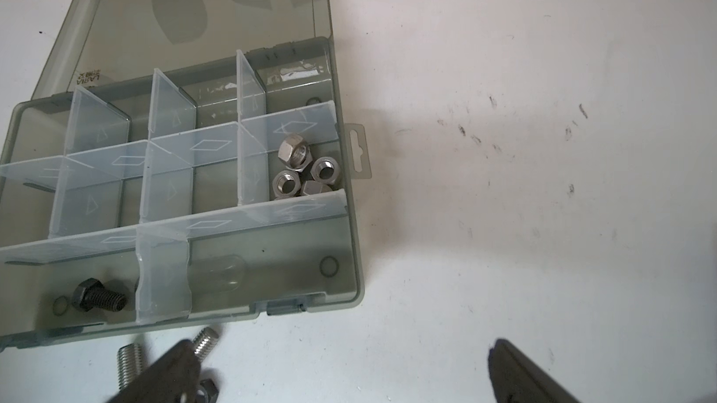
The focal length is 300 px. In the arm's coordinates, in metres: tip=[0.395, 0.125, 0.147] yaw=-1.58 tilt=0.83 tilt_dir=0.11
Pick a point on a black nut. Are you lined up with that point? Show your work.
Black nut: at (208, 391)
Going straight down, the gripper lands at: (362, 334)
Gap right in the image ≈ -0.115 m
Gap up in the image ≈ -0.038 m
Image right, in the arm's axes = (cos(yaw), sin(yaw)) = (cos(-1.58), sin(-1.58)) = (-0.009, -1.000)
Image up, in the arm's axes = (-sin(yaw), cos(yaw)) = (1.000, -0.009)
Move = gap right × image right + gap up × image up = -0.115 × (-0.009, -1.000) + (-0.038) × (1.000, -0.009) = (-0.037, 0.115) m
Goal = tip + move = (0.395, 0.125) + (-0.037, 0.115) = (0.358, 0.240) m
Length of the move = √((-0.037)² + 0.115²) = 0.121 m
Lined up (within 0.02 m)? 0.121 ≥ 0.02, so no
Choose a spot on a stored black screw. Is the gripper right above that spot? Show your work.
Stored black screw: at (92, 295)
Going straight down, the gripper lands at: (362, 334)
Gap right in the image ≈ -0.223 m
Gap up in the image ≈ 0.025 m
Image right, in the arm's axes = (cos(yaw), sin(yaw)) = (cos(-1.58), sin(-1.58)) = (-0.009, -1.000)
Image up, in the arm's axes = (-sin(yaw), cos(yaw)) = (1.000, -0.009)
Move = gap right × image right + gap up × image up = -0.223 × (-0.009, -1.000) + 0.025 × (1.000, -0.009) = (0.027, 0.223) m
Goal = tip + move = (0.395, 0.125) + (0.027, 0.223) = (0.422, 0.348) m
Length of the move = √(0.027² + 0.223²) = 0.225 m
Lined up (within 0.02 m)? 0.225 ≥ 0.02, so no
